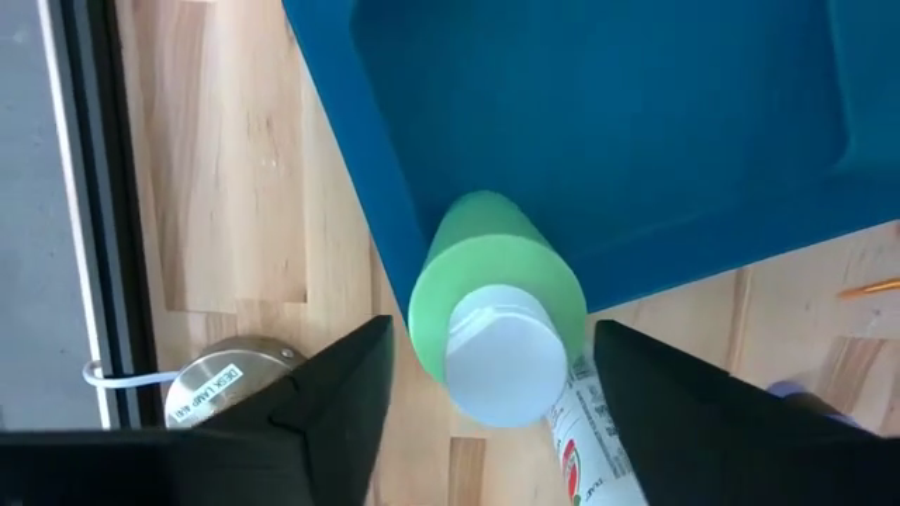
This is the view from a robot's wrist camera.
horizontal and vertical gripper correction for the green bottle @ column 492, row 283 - 0.0 cm left and 0.8 cm up
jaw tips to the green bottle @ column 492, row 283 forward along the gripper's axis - 1.3 cm
